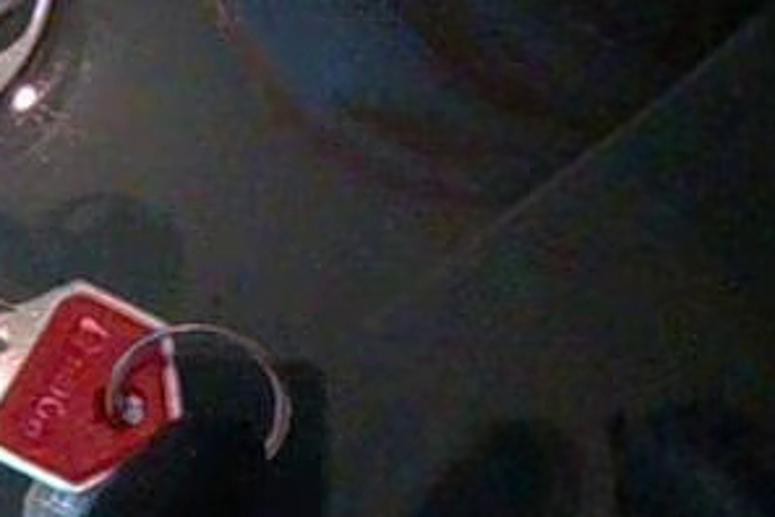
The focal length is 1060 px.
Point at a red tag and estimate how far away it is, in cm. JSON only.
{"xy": [53, 421], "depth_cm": 11.0}
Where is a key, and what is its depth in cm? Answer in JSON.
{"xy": [35, 356], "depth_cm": 11.1}
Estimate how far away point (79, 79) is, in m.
0.129
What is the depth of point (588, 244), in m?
0.131
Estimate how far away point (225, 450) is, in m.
0.095
